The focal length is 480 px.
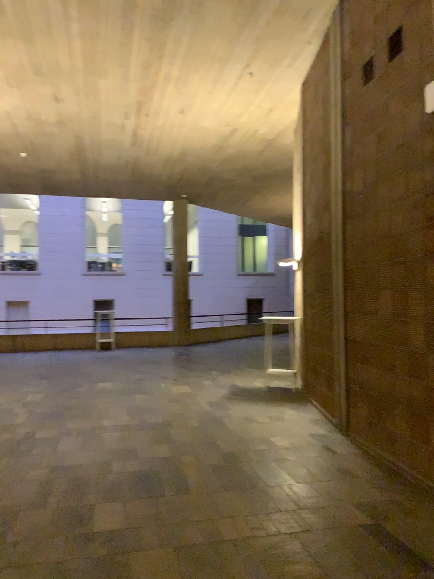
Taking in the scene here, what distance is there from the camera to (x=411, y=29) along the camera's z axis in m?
3.93

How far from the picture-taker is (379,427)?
4.32 metres

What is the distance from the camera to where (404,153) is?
409 cm

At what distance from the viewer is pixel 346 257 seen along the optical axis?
15.9ft

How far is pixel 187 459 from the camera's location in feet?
14.3

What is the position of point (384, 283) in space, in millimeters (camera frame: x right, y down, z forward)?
(1502, -4, 4297)

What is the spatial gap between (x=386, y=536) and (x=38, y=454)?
3.11m

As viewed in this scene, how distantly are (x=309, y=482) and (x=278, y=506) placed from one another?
1.79 feet

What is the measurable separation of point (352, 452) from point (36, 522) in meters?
2.82

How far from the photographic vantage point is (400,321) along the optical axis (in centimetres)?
411

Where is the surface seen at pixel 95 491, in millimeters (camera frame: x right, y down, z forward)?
(-922, 1579, 3662)

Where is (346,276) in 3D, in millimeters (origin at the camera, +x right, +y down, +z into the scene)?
(1314, -73, 4871)

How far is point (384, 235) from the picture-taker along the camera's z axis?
4.30 meters

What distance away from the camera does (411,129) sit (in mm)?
4020

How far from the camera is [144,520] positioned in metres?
3.20

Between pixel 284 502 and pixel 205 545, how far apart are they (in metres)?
0.81
